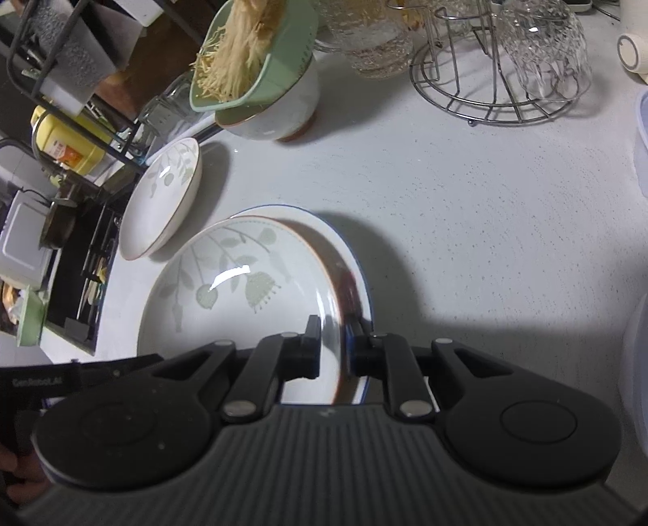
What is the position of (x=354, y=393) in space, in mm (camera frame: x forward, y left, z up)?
(125, -12, -66)

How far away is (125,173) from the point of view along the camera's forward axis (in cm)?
58.7

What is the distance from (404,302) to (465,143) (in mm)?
131

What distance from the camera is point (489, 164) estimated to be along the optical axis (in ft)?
0.622

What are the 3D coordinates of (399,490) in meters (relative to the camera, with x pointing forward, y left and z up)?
(0.034, -0.011, -0.037)

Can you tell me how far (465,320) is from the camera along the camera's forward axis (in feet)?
0.528

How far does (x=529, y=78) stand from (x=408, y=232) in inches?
6.07

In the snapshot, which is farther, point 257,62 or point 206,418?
point 257,62

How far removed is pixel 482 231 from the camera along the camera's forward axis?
17.6cm

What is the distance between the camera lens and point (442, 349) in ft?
0.275

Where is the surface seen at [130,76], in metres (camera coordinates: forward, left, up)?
(0.366, 0.336, 0.292)

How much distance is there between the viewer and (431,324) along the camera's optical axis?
170 millimetres

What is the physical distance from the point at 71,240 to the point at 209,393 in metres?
1.157

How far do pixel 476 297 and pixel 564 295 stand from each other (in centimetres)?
5.8

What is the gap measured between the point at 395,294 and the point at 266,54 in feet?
0.635

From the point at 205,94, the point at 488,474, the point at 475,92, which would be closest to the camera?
the point at 488,474

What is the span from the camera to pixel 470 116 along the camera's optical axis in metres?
0.207

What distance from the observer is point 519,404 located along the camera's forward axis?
0.050 metres

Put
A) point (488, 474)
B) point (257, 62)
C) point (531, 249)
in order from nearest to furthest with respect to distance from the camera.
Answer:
point (488, 474)
point (531, 249)
point (257, 62)

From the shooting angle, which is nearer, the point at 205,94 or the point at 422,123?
the point at 422,123

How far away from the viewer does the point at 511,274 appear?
0.157 m

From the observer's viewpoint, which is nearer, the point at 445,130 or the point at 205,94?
the point at 445,130

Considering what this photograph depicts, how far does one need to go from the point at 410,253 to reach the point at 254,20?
19.7 centimetres
